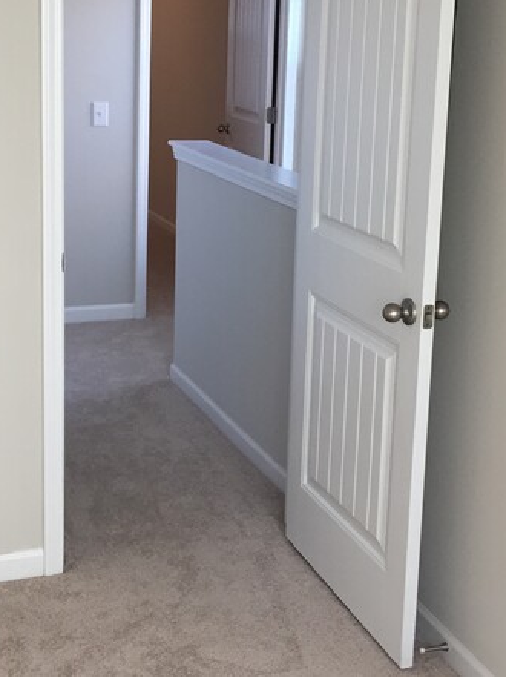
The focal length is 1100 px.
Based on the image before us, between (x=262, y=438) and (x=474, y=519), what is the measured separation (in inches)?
52.0

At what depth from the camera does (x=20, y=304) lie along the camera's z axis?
299 cm

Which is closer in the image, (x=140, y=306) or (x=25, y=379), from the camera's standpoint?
(x=25, y=379)

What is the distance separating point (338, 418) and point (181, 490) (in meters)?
0.92

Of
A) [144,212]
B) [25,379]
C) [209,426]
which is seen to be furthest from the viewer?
[144,212]

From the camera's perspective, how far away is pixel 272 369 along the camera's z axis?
12.6 ft

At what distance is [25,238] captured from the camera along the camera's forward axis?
293 centimetres

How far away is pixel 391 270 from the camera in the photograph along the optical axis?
267 centimetres

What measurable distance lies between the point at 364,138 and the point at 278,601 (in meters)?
1.28

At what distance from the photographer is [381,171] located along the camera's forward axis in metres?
2.69

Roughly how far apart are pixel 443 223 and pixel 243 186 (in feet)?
4.35

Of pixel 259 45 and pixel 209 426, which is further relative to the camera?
pixel 259 45

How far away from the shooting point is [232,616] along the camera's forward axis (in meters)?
3.03

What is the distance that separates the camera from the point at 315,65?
2.98m

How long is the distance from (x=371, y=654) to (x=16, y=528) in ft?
3.40

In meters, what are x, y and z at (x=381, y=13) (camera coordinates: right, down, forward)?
(0.31, -0.78, 2.62)

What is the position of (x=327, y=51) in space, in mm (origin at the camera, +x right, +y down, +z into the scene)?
(200, -766, 2913)

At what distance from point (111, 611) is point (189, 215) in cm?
197

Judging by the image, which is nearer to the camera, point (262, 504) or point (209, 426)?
point (262, 504)

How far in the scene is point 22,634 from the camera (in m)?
2.90

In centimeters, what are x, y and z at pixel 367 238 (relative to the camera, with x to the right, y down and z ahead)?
(29, -25, 280)

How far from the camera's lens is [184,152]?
14.8ft

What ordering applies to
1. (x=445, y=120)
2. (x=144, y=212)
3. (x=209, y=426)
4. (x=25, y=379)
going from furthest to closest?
(x=144, y=212) > (x=209, y=426) > (x=25, y=379) > (x=445, y=120)
